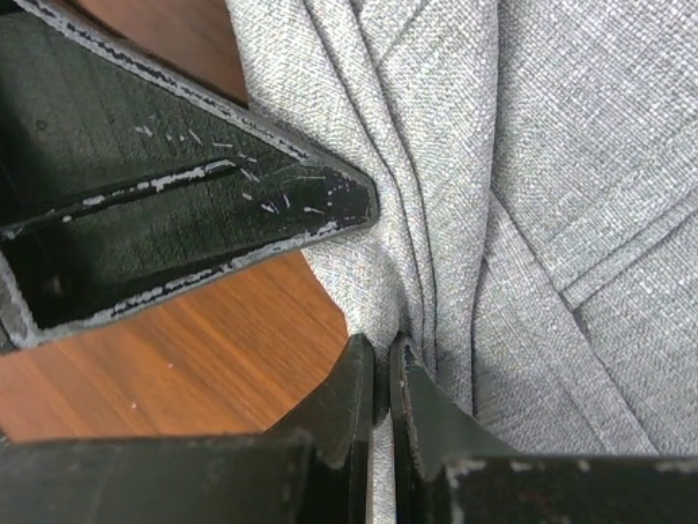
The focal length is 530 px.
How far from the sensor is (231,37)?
161 millimetres

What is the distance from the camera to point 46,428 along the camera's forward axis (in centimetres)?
33.0

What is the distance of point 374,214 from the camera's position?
0.416ft

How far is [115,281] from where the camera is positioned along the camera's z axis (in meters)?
0.112

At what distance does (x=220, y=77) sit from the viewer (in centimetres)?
16.8

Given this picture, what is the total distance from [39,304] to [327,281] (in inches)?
2.49

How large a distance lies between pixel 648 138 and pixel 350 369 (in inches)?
3.04

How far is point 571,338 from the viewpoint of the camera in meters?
0.122

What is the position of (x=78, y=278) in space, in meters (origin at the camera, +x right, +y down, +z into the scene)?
(-0.054, 0.003, 0.110)

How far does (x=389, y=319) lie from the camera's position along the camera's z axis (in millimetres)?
134

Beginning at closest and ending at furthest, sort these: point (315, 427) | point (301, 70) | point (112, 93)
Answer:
point (315, 427) → point (112, 93) → point (301, 70)

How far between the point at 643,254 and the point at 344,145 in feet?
0.233

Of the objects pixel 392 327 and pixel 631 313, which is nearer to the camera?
pixel 631 313

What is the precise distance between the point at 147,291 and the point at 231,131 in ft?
0.123

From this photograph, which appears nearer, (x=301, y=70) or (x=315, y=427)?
(x=315, y=427)

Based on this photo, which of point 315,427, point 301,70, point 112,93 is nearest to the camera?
point 315,427

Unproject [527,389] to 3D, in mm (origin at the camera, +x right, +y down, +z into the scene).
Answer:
(46, 33, 133)

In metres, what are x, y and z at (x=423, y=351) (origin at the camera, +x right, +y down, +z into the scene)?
(0.020, 0.024, 0.138)

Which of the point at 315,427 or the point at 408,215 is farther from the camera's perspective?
the point at 408,215

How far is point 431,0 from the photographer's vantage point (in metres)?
0.110

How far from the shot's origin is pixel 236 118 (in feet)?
0.370

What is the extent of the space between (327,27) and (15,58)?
0.198ft
